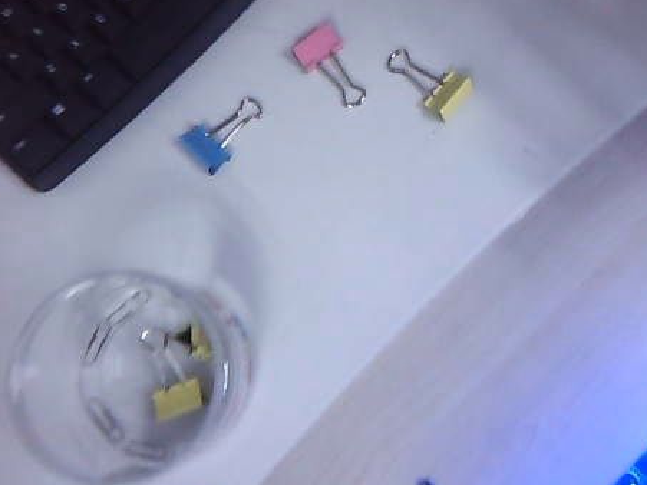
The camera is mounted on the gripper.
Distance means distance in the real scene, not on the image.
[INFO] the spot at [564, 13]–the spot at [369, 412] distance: 26.6 cm.
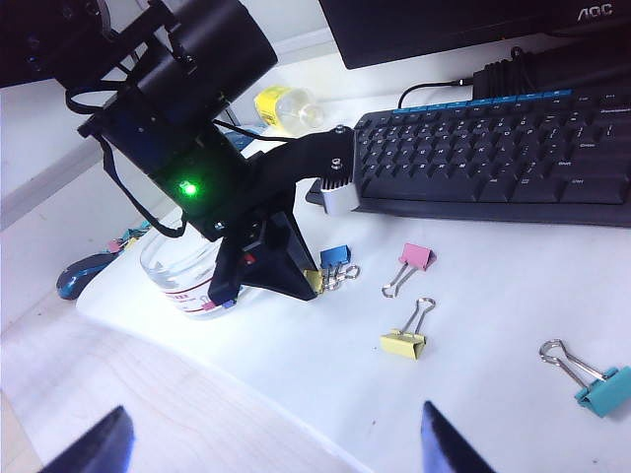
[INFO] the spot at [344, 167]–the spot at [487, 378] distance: 14.9 cm.
